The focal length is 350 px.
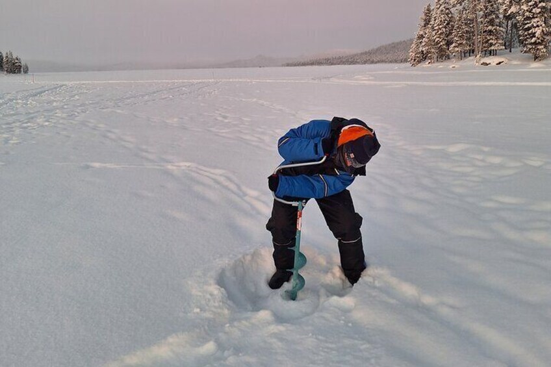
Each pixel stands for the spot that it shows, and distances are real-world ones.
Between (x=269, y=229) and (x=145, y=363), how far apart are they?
4.11 ft

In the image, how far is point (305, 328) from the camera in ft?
7.06

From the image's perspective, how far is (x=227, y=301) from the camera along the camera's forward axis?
242 cm

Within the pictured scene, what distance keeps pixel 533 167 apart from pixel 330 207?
412cm

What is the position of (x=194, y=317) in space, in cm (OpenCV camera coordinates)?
(-53, 88, 226)

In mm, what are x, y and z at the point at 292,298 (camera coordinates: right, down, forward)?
(127, 846, 2543)

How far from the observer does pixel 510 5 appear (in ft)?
113

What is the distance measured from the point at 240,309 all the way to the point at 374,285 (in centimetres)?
99

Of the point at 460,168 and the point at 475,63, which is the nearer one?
the point at 460,168

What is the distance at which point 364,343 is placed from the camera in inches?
78.6

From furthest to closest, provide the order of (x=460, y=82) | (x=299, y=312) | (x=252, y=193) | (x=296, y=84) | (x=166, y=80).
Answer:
1. (x=166, y=80)
2. (x=296, y=84)
3. (x=460, y=82)
4. (x=252, y=193)
5. (x=299, y=312)

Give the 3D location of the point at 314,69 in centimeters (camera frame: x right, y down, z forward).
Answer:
(707, -2058, 6225)

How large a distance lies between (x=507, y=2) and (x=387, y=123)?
36072mm

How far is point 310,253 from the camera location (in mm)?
3135

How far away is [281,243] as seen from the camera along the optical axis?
2734mm

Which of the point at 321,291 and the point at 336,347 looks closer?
the point at 336,347

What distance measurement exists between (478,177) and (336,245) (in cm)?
285

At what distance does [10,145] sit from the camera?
669cm

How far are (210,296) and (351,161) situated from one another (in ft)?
4.46

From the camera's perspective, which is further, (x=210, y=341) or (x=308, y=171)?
(x=308, y=171)

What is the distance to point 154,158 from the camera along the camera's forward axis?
6.10m

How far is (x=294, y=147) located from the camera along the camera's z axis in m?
2.45

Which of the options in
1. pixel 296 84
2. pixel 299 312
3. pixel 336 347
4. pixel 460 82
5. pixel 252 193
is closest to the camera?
pixel 336 347
